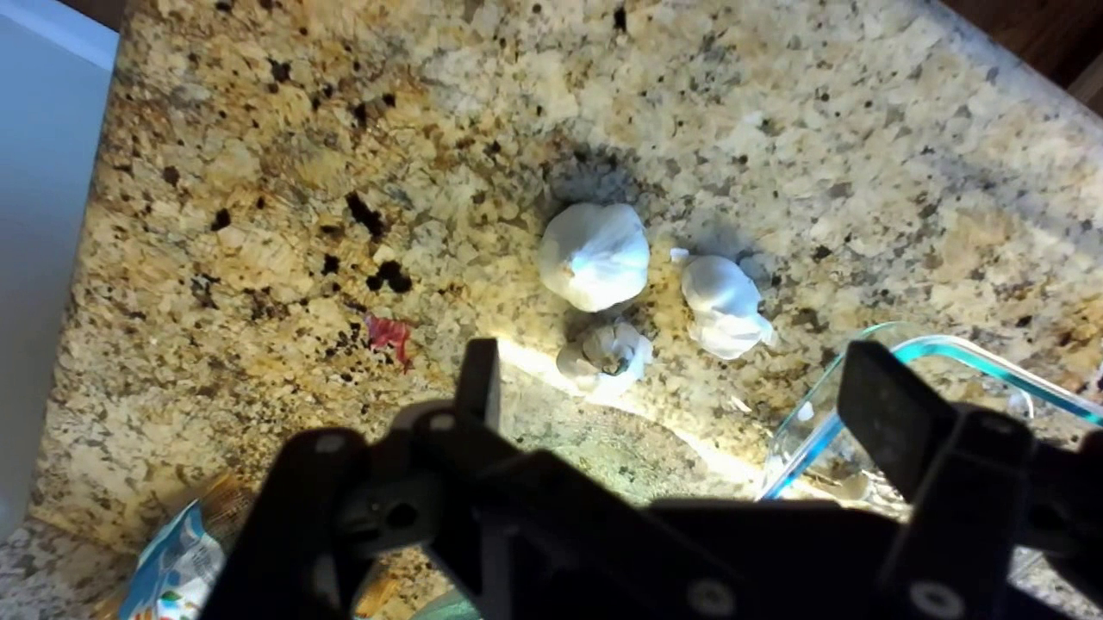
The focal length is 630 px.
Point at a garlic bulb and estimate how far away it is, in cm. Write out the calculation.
Position in the image: (595, 255)
Edge pixels: (538, 257), (649, 257)
Size in the image = 649 - 538 = 111 px
True size: about 6.0 cm
Depth = focal length * true size / size in the image = 630 * 6.0 / 111 = 34.1 cm
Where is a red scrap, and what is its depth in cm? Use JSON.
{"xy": [389, 332], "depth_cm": 40.8}
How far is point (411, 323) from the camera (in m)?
0.403
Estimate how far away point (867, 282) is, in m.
0.364
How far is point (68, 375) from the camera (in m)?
0.449
